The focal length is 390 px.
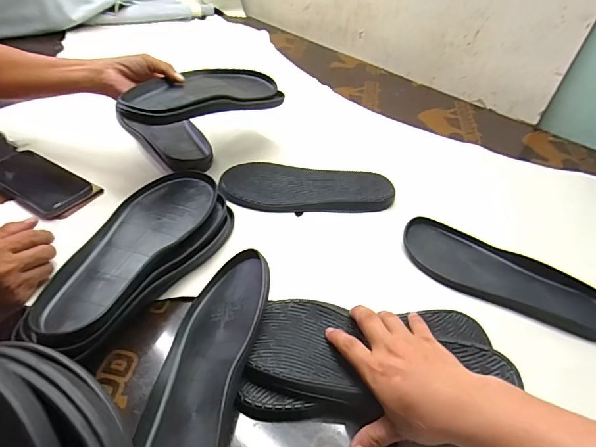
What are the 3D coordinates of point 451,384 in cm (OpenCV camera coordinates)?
(12.8, 13.4, 32.6)

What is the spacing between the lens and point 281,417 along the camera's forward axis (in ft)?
1.265

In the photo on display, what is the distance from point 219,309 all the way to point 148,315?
0.086m

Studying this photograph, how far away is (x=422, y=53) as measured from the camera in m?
0.992

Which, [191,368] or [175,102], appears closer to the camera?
[191,368]

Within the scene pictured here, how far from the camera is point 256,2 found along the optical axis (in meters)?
1.272

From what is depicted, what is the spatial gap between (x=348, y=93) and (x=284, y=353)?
2.364 feet

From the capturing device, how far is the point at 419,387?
33.7 cm

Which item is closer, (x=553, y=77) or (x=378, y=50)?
(x=553, y=77)

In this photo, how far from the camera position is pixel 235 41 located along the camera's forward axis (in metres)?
1.128

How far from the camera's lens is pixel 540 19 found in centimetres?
79.8

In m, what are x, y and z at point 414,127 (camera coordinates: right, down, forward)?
(0.255, -0.212, 0.862)

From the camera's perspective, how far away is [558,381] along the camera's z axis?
0.475 meters

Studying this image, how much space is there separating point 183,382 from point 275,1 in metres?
1.188

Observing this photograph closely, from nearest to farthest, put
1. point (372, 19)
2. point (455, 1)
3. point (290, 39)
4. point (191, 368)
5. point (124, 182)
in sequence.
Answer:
point (191, 368) → point (124, 182) → point (455, 1) → point (372, 19) → point (290, 39)

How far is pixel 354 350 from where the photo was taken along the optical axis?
389mm

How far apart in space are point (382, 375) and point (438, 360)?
0.171 ft

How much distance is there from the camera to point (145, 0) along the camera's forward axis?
1.200 metres

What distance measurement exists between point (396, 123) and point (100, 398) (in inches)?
30.96

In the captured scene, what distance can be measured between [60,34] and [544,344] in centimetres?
127.5

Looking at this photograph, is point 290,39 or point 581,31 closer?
point 581,31

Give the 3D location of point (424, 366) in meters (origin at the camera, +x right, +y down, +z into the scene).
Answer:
(0.113, 0.128, 0.350)

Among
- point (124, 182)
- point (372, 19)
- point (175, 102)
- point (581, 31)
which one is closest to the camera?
point (175, 102)
